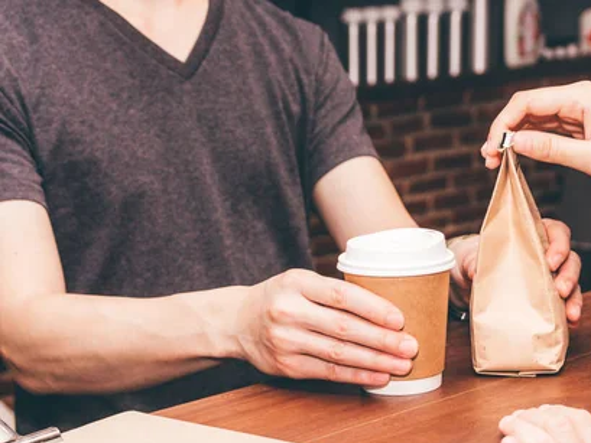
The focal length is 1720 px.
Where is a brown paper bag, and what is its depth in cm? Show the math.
Location: (516, 284)
Edges: (507, 134), (522, 374)
Span in the image = √((522 - 507)² + (374 - 134)²) = 240 px
Real span ≈ 18.0 cm
Distance from the camera = focal length · real span / span in the image = 1720 · 18.0 / 240 = 129.0 cm
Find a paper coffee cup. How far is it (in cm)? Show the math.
Location: (409, 292)
Edges: (392, 230), (432, 390)
Span in the image = √((432 - 392)² + (390 - 230)²) = 165 px
Real span ≈ 12.0 cm
Distance from the camera = focal length · real span / span in the image = 1720 · 12.0 / 165 = 125.1 cm
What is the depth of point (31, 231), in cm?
148.2
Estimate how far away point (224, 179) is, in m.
1.680
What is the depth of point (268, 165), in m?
1.712
